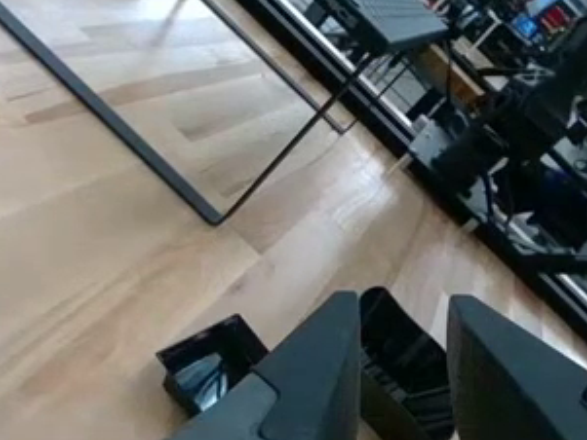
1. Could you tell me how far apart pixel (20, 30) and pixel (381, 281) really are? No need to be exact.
about 31 cm
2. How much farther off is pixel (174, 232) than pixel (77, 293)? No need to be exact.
about 8 cm
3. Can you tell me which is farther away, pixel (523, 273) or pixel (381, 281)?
pixel (523, 273)
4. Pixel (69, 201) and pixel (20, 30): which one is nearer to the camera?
pixel (69, 201)
